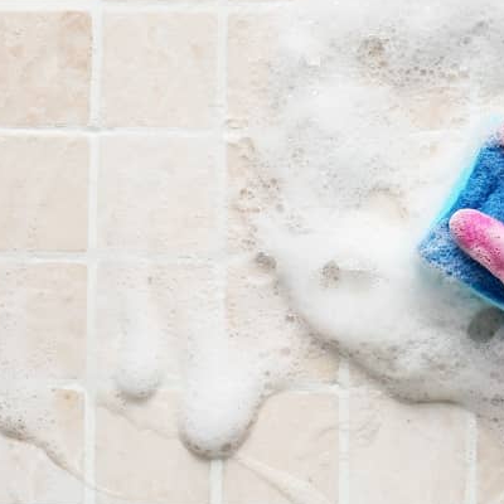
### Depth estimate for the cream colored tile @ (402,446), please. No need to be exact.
Approx. 0.82 m.

